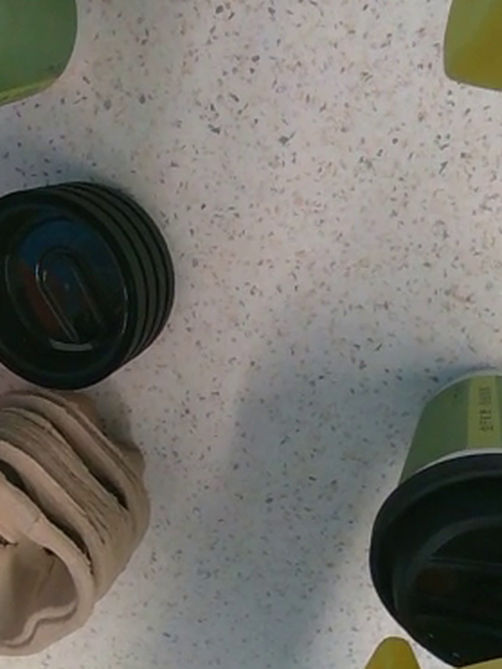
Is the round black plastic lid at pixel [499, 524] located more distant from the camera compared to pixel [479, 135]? no
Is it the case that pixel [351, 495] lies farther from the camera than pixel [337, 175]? yes
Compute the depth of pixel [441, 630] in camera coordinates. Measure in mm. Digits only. 235
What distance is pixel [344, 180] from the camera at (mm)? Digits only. 315
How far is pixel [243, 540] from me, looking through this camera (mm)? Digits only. 400
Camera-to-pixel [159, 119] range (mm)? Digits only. 327
